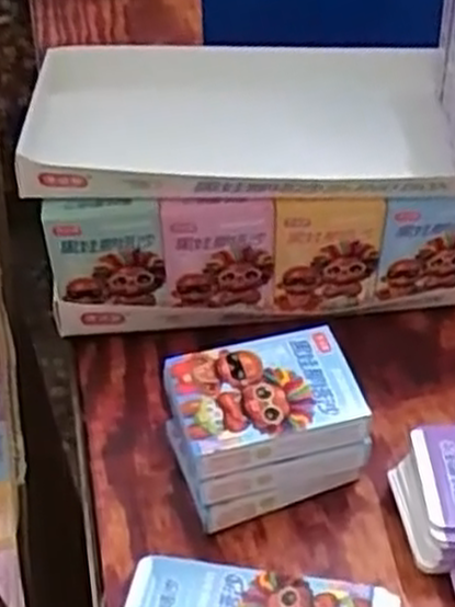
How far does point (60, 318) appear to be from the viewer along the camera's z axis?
0.55 metres

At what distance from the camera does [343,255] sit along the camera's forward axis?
1.740 ft

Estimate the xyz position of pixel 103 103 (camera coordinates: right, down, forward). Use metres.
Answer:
(-0.083, -0.136, 0.599)

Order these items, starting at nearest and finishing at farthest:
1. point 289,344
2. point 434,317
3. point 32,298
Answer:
point 289,344, point 434,317, point 32,298

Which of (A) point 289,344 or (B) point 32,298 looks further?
(B) point 32,298

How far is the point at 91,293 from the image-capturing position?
53.6cm

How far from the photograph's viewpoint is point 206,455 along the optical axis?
0.42 metres

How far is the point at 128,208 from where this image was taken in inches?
19.82

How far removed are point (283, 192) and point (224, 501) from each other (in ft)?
0.57

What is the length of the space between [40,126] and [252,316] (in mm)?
196

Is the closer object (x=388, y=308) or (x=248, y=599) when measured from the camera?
(x=248, y=599)

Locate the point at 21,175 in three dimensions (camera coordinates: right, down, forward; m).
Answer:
(-0.112, -0.070, 0.490)

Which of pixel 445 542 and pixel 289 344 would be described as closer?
pixel 445 542

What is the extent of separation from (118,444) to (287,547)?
4.59 inches

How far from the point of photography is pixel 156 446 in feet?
1.65

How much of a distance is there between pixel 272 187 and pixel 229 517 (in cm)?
18.3

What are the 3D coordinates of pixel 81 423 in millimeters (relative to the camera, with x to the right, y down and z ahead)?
(-85, 71, 523)

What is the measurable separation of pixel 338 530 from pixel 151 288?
18.4cm

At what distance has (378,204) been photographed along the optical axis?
0.50 m

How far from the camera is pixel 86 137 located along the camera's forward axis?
0.61 m

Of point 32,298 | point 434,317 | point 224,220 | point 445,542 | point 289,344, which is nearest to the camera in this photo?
point 445,542

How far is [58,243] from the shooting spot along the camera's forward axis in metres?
0.51

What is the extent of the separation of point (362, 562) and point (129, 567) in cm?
12.0
